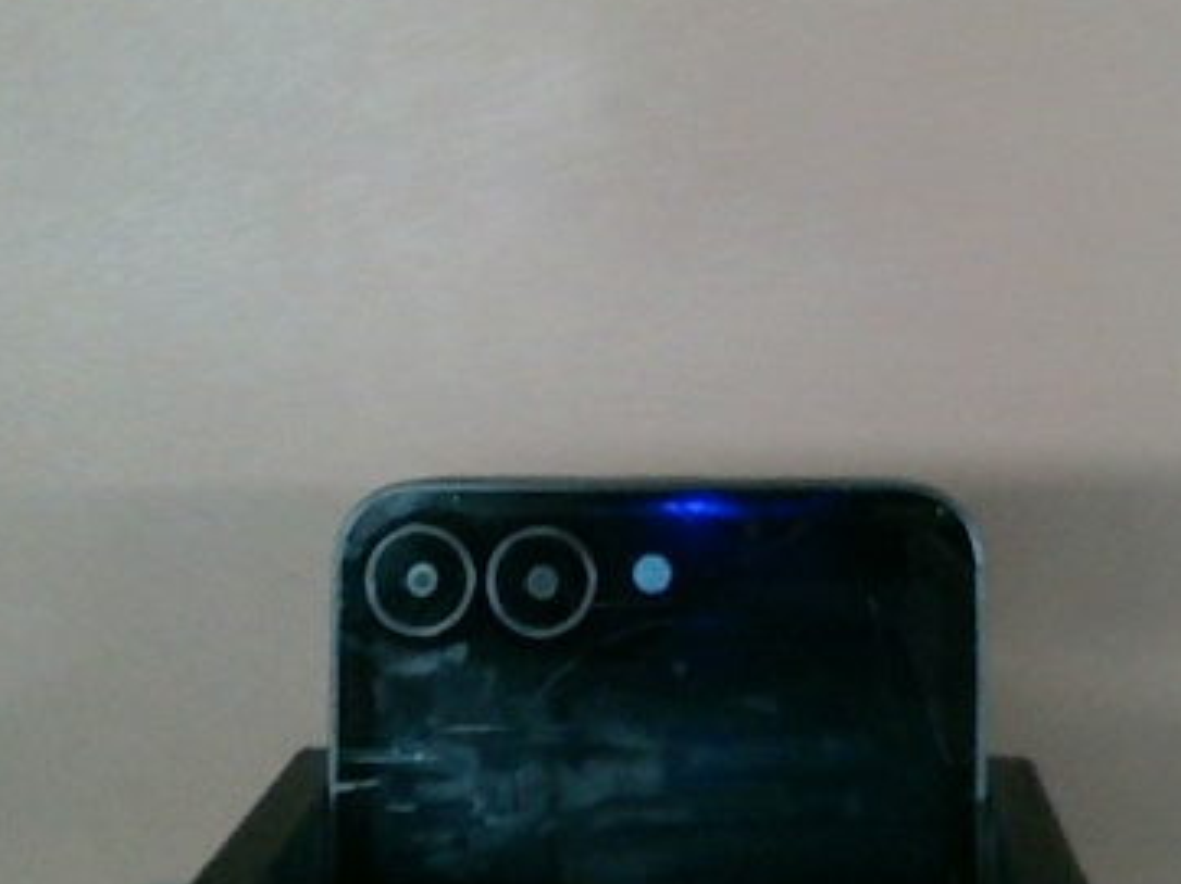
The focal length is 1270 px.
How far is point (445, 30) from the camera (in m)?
0.234
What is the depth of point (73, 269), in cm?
23.2
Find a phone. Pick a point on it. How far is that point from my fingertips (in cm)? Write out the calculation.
Where the fingertips would meet: pixel (675, 807), depth ≈ 16.4 cm
Phone: pixel (660, 764), depth ≈ 14.6 cm
Ahead = object depth - fingertip depth = 14.6 - 16.4 = -1.8 cm
Right of the fingertips ≈ -0.1 cm
Down from the fingertips ≈ -1.2 cm
Total distance = √(ahead² + right² + down²) = √((-1.8)² + (-0.1)² + (-1.2)²) = 2.2 cm
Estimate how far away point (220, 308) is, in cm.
23.3
